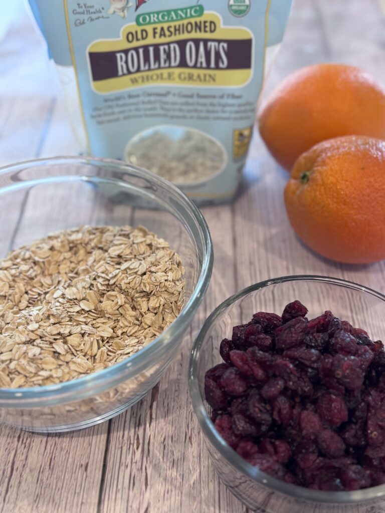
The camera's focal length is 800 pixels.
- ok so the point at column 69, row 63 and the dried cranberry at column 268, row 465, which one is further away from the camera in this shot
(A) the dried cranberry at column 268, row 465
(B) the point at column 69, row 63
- (B) the point at column 69, row 63
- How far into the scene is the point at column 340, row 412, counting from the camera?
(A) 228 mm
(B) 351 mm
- (B) 351 mm
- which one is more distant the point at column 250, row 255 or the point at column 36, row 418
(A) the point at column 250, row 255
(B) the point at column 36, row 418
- (A) the point at column 250, row 255
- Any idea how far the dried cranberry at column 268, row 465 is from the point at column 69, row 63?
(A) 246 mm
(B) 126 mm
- (A) 246 mm
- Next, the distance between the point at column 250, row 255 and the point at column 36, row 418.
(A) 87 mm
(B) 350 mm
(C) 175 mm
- (C) 175 mm
